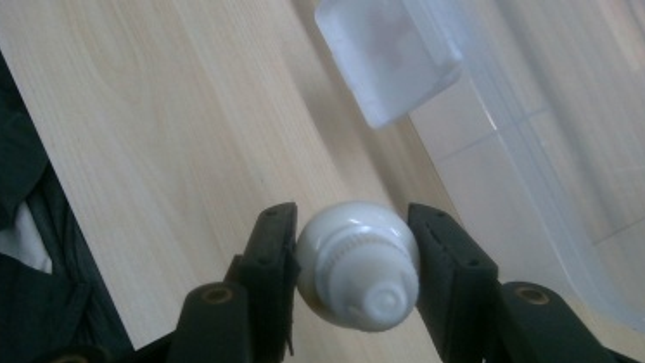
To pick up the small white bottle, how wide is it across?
0.026 metres
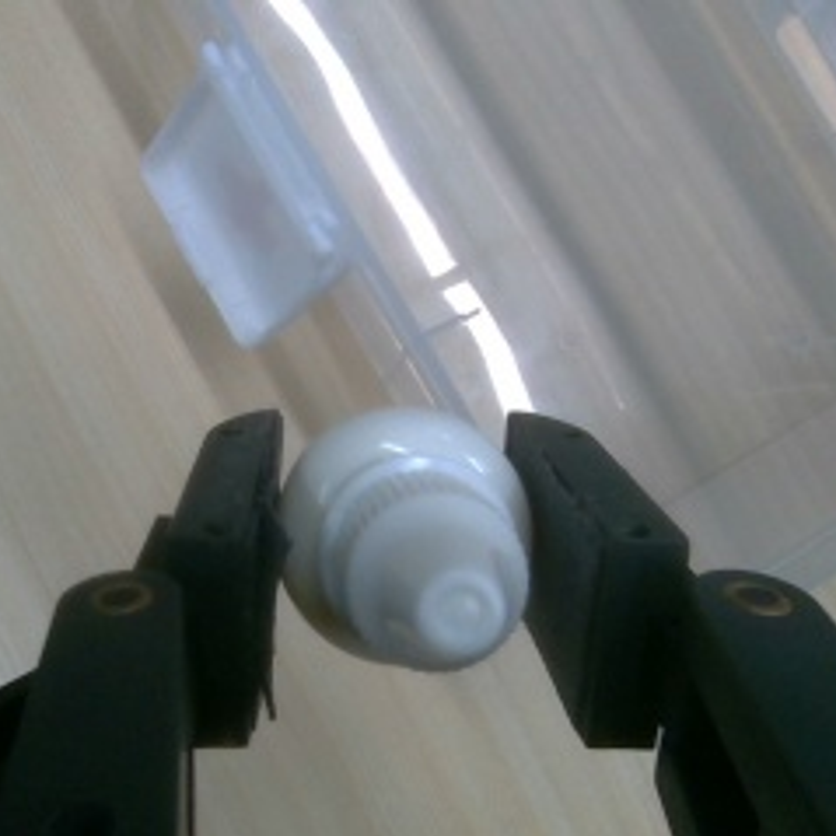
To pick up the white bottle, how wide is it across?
0.026 metres
